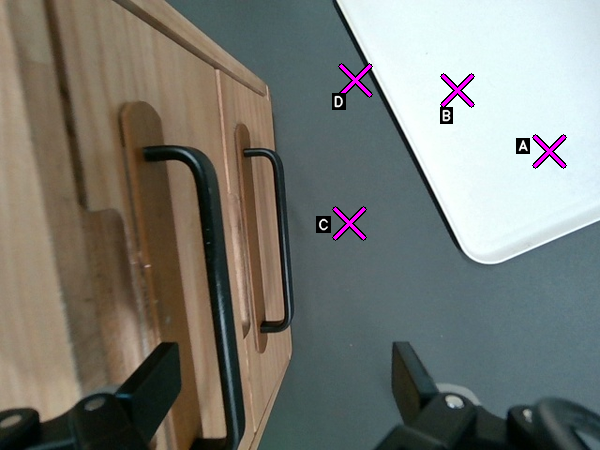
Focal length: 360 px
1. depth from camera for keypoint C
44.4 cm
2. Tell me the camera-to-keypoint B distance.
39.4 cm
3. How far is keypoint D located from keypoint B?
11.2 cm
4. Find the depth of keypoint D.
41.0 cm
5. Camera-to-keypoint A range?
39.0 cm
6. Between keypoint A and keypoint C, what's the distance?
23.3 cm
